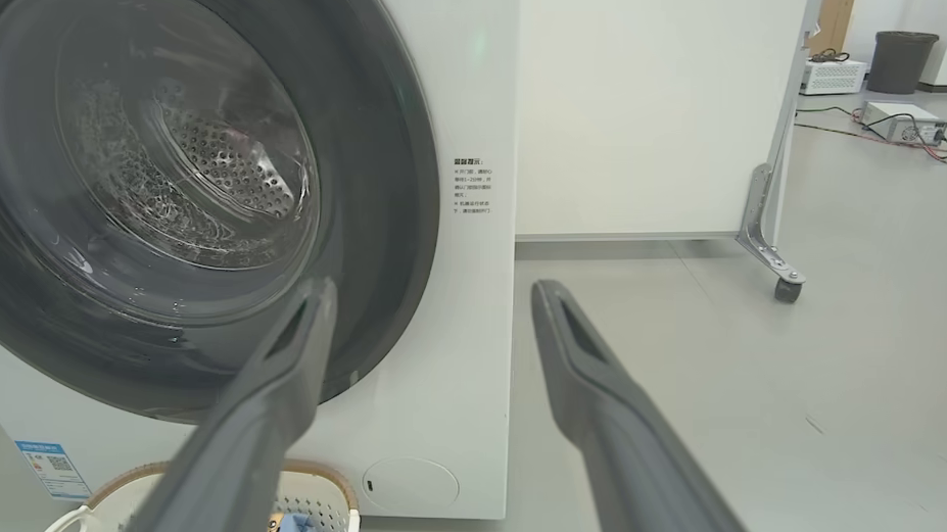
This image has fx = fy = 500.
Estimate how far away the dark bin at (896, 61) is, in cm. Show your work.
True span ≈ 22.6 cm
Endpoints: (874, 57), (923, 66)
Span in pixels = √((923 - 874)² + (66 - 57)²) = 50 px
Distance = focal length · true span / span in pixels = 500 · 22.6 / 50 = 226.0 cm
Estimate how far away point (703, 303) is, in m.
0.960
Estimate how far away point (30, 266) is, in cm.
43.6
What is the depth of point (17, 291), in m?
0.431
